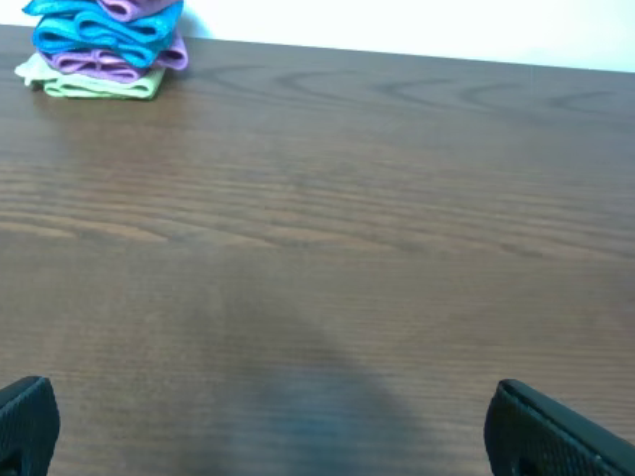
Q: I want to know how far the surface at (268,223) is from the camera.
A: 0.339 metres.
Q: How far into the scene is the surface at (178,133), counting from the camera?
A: Approximately 0.406 metres.
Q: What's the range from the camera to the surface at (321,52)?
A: I'd say 0.574 metres.
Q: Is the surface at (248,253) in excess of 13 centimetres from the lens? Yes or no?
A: Yes
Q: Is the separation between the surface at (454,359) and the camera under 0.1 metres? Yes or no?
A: No
